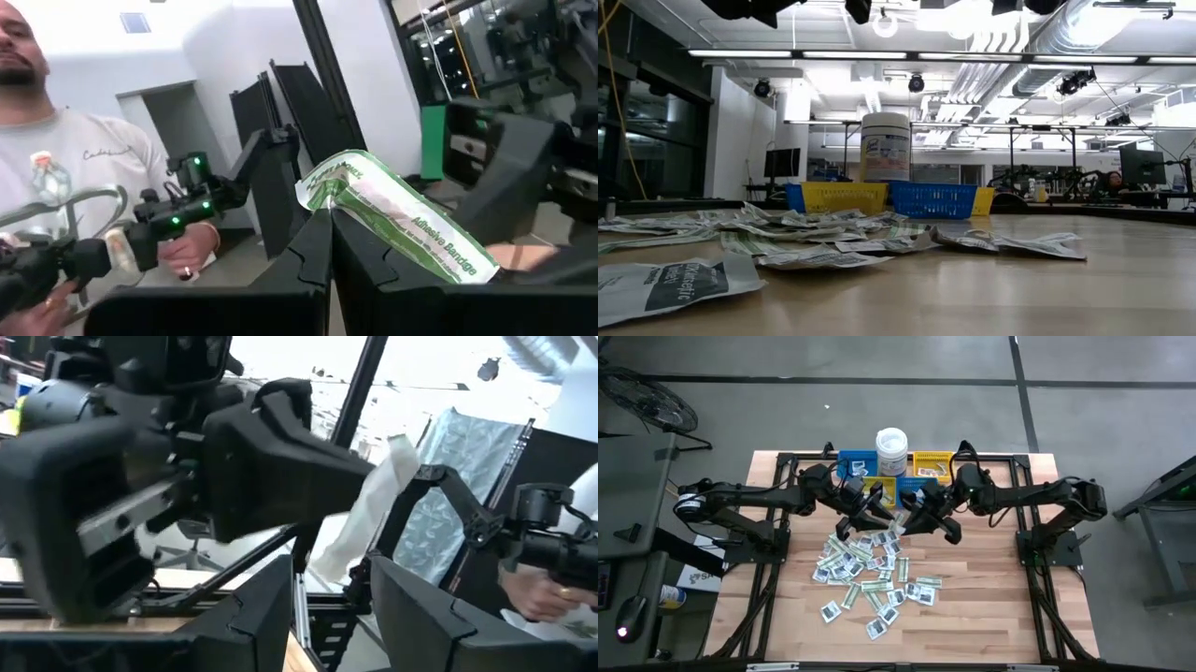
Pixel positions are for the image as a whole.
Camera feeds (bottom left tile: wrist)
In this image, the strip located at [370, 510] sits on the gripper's right.
